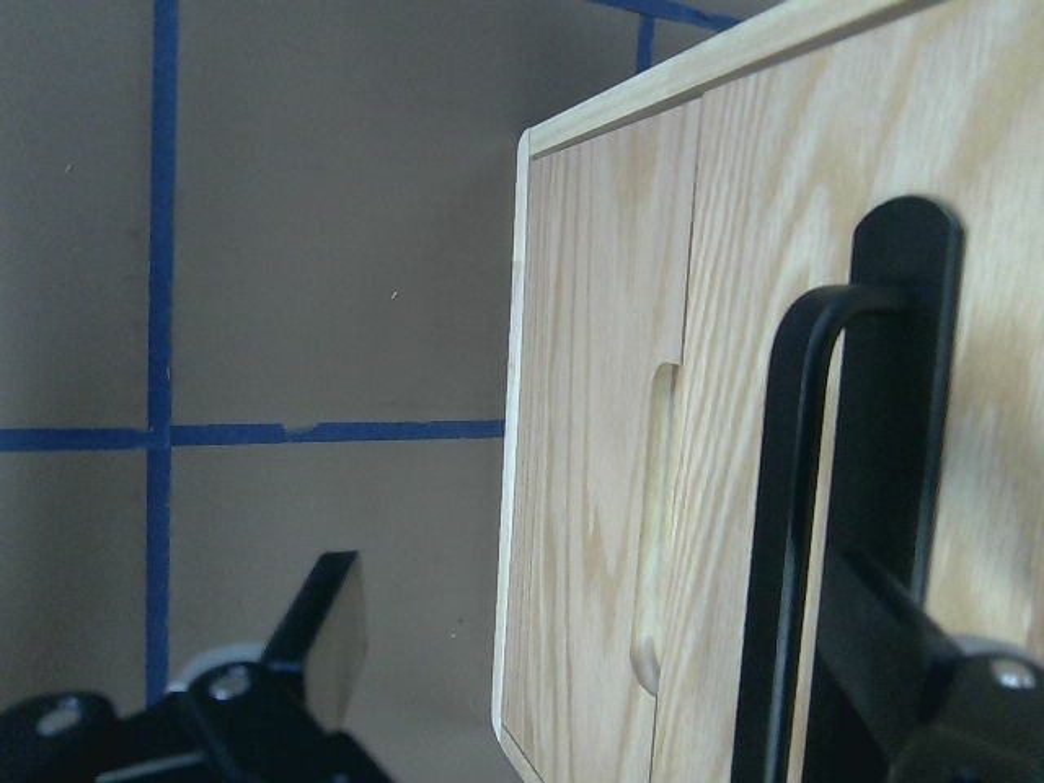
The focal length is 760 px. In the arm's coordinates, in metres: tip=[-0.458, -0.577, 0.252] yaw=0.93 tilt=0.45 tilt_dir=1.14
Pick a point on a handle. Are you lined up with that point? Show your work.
Handle: pixel (891, 490)
Where the gripper would land: (362, 418)
Error right in the image ≈ 0.067 m
Error up in the image ≈ 0.014 m (measured parallel to the ground, though from here the point appears below the landing spot)
Image right, in the arm's axes = (cos(yaw), sin(yaw)) = (cos(0.93), sin(0.93)) = (0.598, 0.802)
Image up, in the arm's axes = (-sin(yaw), cos(yaw)) = (-0.802, 0.598)
Move = error right × image right + error up × image up = 0.067 × (0.598, 0.802) + 0.014 × (-0.802, 0.598) = (0.029, 0.062) m
Target = tip + move = (-0.458, -0.577) + (0.029, 0.062) = (-0.429, -0.515) m
Length of the move = √(0.029² + 0.062²) = 0.068 m
Lined up (within 0.02 m)? 0.068 ≥ 0.02, so no
